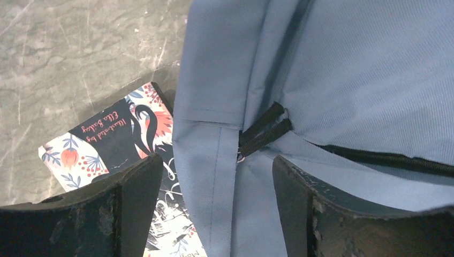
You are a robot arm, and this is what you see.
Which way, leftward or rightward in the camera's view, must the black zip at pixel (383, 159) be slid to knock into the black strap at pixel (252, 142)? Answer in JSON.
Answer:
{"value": "leftward"}
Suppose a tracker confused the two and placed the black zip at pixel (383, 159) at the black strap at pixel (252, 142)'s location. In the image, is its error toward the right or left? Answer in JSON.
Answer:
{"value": "left"}
